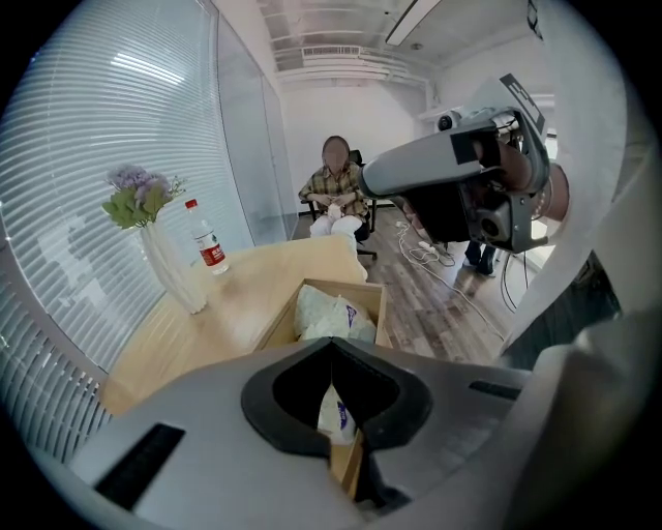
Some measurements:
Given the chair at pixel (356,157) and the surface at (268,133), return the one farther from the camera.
I think the surface at (268,133).
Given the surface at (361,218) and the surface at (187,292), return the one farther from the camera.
I think the surface at (361,218).
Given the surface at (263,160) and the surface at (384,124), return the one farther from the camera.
I think the surface at (384,124).
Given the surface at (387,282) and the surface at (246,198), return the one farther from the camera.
I think the surface at (387,282).
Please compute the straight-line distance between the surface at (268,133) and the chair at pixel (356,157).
Around 115 centimeters.
